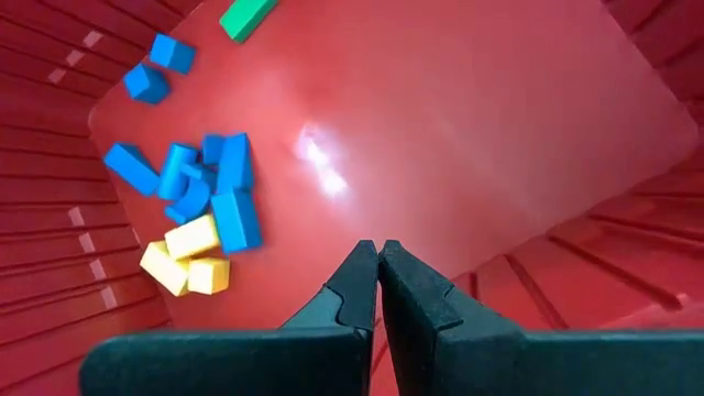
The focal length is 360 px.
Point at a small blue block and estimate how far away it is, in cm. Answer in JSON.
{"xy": [172, 54], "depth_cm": 27.6}
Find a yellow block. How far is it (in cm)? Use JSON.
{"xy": [191, 238], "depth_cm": 27.3}
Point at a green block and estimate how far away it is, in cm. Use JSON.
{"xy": [240, 18], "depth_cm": 26.6}
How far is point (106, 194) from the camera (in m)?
0.31
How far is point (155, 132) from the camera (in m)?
0.31
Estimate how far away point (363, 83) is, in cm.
25.3
